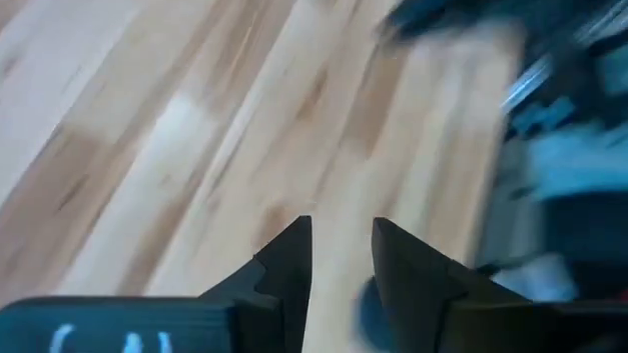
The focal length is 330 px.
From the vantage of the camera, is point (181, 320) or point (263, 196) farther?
point (263, 196)

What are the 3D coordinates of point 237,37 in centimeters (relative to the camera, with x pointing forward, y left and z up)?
(24.5, 5.7, 10.5)

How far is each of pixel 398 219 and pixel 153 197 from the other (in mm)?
227

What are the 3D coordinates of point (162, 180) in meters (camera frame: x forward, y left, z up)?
(0.214, 0.099, -0.003)

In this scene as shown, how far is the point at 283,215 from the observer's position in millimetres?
262

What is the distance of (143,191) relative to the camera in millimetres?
207

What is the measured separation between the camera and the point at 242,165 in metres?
0.24

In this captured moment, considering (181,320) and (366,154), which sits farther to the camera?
(366,154)

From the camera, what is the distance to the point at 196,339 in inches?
1.40

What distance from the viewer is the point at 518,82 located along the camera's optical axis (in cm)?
45.0

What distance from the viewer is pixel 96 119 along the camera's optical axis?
0.20m

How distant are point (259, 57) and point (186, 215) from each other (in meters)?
0.13

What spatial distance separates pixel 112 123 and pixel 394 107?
24.9 centimetres

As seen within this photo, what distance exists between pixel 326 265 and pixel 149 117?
17.9 cm

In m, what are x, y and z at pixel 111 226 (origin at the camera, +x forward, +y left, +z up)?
(0.197, 0.123, -0.030)

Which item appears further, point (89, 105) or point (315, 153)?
point (315, 153)

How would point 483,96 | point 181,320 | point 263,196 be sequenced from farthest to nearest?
point 483,96
point 263,196
point 181,320

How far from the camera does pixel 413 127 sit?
348 millimetres

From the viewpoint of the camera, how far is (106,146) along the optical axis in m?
0.20

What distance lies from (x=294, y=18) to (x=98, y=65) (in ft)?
0.50

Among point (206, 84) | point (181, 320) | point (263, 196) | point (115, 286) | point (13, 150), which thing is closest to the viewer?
point (181, 320)

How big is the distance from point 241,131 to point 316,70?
0.293ft

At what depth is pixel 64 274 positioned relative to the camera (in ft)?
0.60
